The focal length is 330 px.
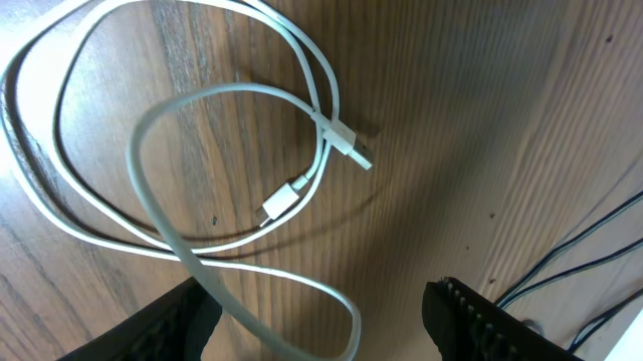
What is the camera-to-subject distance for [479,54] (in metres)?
0.162

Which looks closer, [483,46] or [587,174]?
[483,46]

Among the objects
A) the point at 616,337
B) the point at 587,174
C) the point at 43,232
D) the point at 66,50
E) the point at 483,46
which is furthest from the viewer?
the point at 616,337

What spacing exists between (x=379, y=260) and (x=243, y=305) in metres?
0.088

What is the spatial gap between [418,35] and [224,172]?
10.7 centimetres

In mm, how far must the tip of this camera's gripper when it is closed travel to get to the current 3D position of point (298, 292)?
111

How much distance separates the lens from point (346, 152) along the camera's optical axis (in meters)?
0.154

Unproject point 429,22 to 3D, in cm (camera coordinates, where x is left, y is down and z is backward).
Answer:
(-4.7, -7.1, -14.5)

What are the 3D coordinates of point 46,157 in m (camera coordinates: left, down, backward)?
(0.102, -0.008, -0.119)

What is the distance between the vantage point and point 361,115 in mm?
156

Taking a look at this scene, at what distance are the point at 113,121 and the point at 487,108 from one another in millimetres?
181

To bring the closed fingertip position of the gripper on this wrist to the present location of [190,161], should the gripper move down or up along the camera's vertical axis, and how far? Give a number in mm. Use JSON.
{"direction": "up", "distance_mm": 42}

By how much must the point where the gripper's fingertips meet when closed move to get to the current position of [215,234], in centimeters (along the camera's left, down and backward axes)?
(5.2, -0.7, -6.4)

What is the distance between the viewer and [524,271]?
28.9cm

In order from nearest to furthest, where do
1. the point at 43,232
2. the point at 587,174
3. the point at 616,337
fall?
the point at 43,232 → the point at 587,174 → the point at 616,337

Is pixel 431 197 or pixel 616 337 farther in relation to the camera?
pixel 616 337

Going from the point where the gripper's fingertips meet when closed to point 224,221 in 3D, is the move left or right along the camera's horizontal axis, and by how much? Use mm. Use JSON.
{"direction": "left", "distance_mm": 47}

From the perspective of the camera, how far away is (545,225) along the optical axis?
0.262 meters

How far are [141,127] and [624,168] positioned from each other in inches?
13.60

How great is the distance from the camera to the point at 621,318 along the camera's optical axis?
0.451m

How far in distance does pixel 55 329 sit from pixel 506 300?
1.100 ft

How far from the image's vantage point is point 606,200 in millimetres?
279

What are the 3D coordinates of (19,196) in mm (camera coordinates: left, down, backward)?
(115, 6, -122)

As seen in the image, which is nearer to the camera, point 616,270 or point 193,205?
point 193,205

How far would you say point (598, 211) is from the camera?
284 mm

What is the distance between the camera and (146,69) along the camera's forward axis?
4.59 inches

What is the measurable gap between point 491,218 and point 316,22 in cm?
18.4
